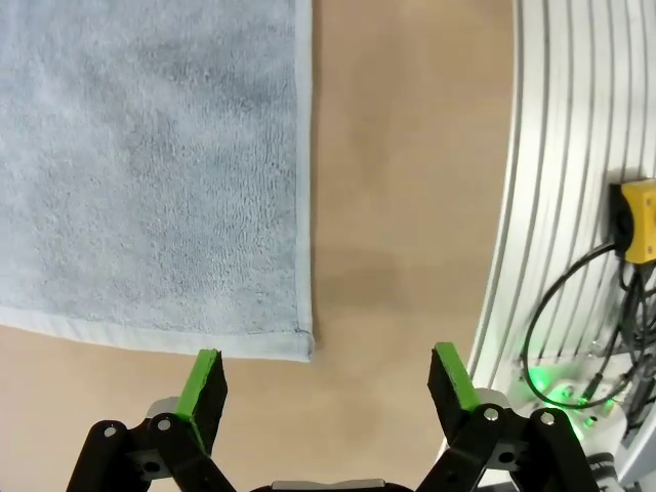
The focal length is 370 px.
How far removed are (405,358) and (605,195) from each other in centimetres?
29.9

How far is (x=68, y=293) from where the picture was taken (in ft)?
0.64

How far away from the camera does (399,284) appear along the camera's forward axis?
0.19 meters

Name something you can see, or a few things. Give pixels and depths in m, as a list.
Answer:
- yellow box (638,219): 0.273 m

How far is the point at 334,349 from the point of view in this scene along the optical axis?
20.8 cm

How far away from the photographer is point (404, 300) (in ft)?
0.65

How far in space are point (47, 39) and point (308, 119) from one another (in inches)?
6.43

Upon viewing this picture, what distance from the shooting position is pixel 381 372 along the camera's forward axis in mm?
214

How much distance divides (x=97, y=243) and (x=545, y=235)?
380 millimetres

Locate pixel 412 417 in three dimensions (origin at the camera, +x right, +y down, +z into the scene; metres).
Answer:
(0.058, 0.111, 0.228)

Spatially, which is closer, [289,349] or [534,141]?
[289,349]

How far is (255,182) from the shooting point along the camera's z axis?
0.17 m

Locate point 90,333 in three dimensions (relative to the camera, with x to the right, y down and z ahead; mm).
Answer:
(-154, 53, 205)

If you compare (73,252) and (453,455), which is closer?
(453,455)

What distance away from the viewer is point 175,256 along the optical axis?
18.8cm

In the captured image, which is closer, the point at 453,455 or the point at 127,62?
the point at 453,455

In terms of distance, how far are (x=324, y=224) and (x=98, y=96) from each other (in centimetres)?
13.9

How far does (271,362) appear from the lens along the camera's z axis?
211mm
